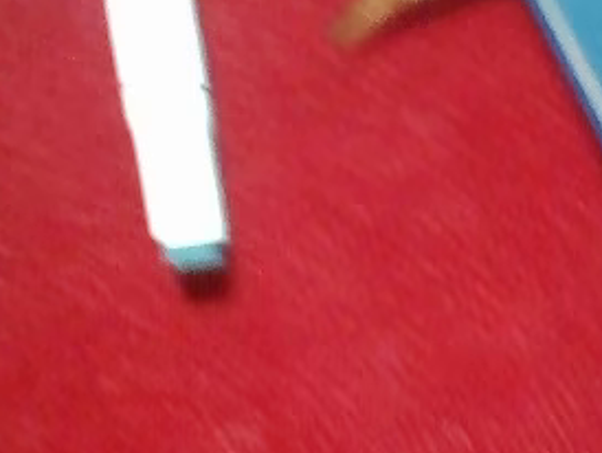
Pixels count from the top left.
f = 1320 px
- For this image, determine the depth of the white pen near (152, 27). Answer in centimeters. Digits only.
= 28.5
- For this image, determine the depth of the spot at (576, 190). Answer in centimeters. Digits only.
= 28.4
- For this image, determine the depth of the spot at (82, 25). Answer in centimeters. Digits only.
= 29.8
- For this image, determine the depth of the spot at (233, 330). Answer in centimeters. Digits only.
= 28.6
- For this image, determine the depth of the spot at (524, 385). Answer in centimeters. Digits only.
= 28.0
